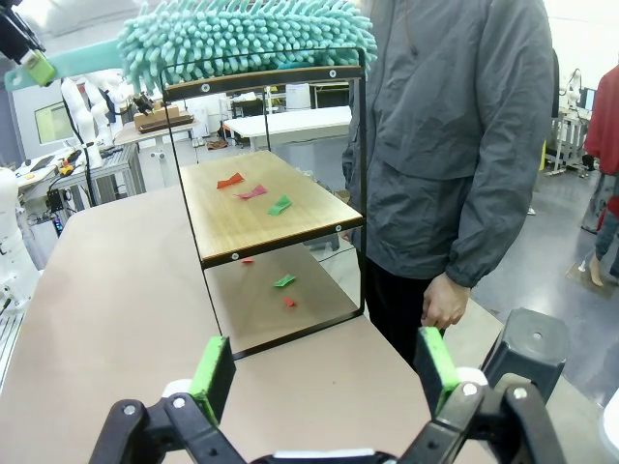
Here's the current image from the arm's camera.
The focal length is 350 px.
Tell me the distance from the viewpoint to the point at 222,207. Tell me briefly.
About 48.9 cm.
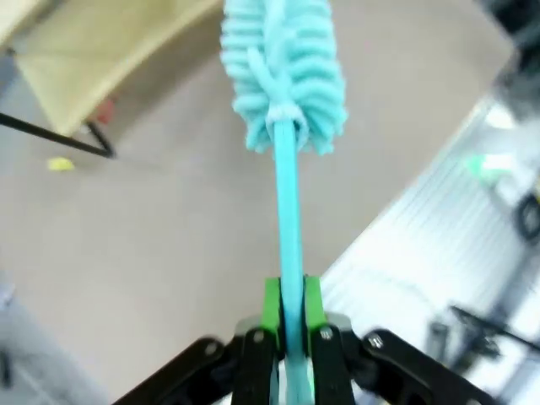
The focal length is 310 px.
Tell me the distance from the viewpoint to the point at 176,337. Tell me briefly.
About 48.0 cm.
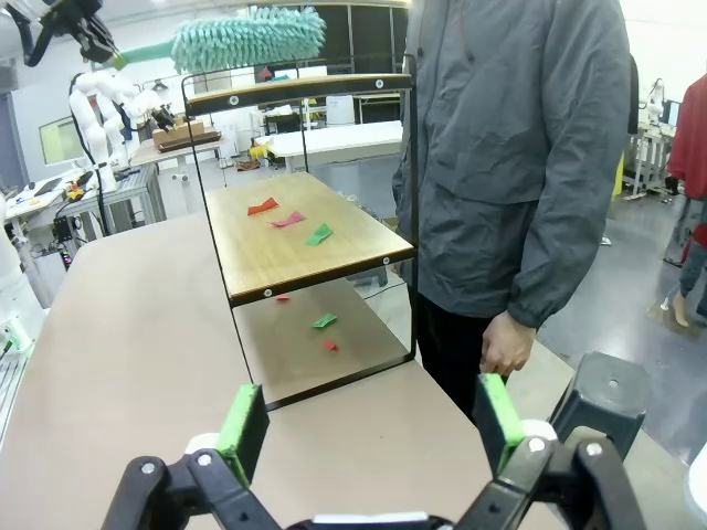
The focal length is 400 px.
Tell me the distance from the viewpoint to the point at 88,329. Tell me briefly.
About 60.4 cm.
